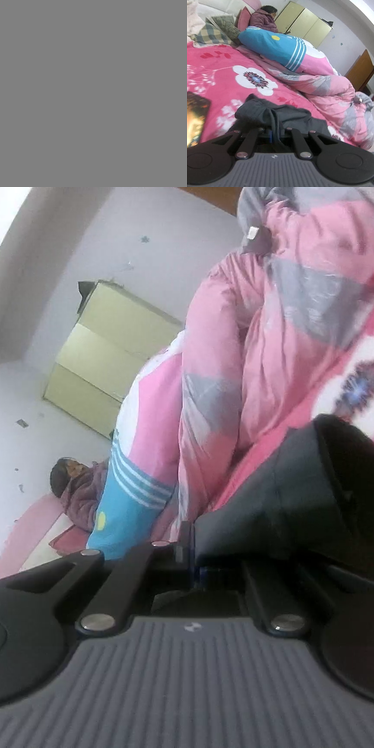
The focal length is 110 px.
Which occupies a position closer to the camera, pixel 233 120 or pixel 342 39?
pixel 233 120

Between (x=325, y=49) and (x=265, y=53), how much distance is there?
212.9 cm

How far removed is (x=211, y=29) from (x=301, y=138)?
761 mm

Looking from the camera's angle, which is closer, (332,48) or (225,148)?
(225,148)

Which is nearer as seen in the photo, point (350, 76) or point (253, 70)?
point (253, 70)

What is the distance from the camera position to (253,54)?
0.681 m

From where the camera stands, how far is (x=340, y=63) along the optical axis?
7.386ft

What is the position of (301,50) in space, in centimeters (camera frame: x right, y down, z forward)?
(13.8, -28.2, 66.0)

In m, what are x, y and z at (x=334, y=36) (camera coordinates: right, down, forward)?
(1.319, -1.396, 2.111)

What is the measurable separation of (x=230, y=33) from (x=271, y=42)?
12.48 inches

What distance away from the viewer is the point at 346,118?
0.676 metres

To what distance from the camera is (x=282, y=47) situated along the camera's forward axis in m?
0.623

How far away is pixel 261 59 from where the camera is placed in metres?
0.686

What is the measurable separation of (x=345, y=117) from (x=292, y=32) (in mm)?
1829

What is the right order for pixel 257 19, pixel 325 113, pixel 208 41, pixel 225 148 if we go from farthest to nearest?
pixel 257 19 → pixel 325 113 → pixel 208 41 → pixel 225 148

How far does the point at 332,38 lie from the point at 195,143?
2838 mm

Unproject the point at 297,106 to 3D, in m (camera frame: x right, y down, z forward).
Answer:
(0.094, 0.071, 0.569)

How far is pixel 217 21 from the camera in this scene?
1.798ft

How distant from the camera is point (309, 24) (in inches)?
69.63

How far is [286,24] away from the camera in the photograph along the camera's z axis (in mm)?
1811

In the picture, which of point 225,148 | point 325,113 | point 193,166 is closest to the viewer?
point 193,166

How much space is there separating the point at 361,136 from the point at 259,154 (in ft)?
3.147

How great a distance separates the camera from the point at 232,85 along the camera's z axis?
35.7 centimetres
